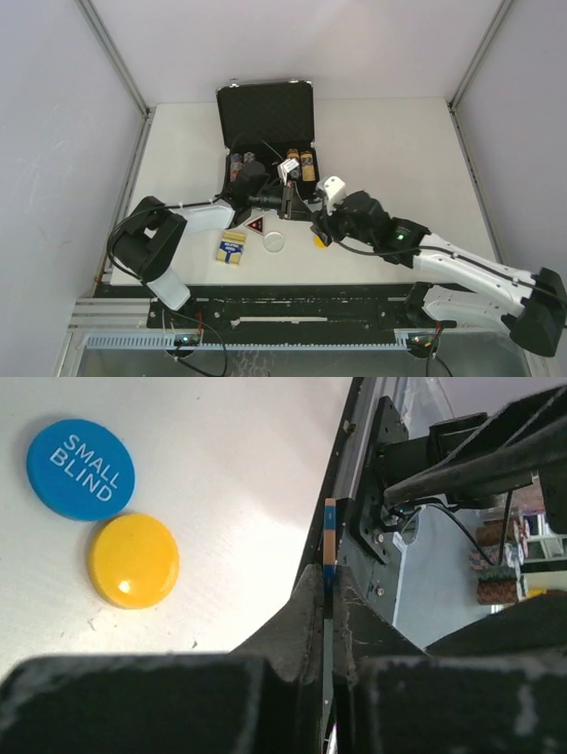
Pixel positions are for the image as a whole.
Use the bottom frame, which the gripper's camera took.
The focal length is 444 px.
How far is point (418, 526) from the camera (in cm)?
56.4
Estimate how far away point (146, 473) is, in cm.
24.6
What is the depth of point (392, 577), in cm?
48.0
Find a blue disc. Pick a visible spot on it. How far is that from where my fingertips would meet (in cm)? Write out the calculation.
Where the fingertips would meet: at (329, 573), depth ≈ 14.9 cm
Blue disc: at (81, 469), depth ≈ 20.9 cm
Ahead = object depth - fingertip depth = 20.9 - 14.9 = 6.0 cm
Right of the fingertips ≈ -11.9 cm
Down from the fingertips ≈ -4.3 cm
Straight-line distance = sqrt(ahead^2 + right^2 + down^2) = sqrt(6.0^2 + (-11.9)^2 + (-4.3)^2) = 14.0 cm
